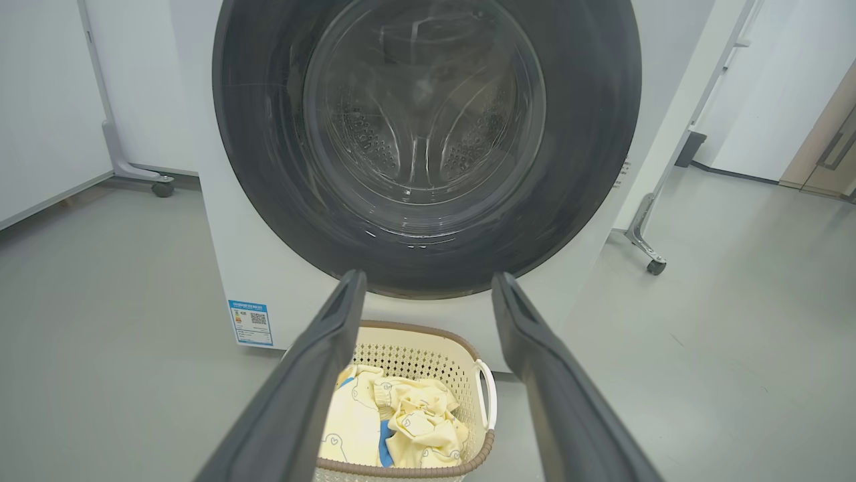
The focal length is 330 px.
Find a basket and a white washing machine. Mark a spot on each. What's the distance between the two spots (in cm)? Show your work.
Basket: pixel (417, 352), depth ≈ 58.4 cm
White washing machine: pixel (414, 124), depth ≈ 45.8 cm
Offset across the image ≈ 36.3 cm
Depth offset = 58.4 − 45.8 = 12.6 cm
Total distance = √(offset across the image² + depth offset²) = √(36.3² + 12.6²) = 38.4 cm
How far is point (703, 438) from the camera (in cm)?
62.2
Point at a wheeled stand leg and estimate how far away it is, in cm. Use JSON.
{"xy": [634, 233], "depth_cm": 124.4}
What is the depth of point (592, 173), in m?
0.411
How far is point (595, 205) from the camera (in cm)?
42.1
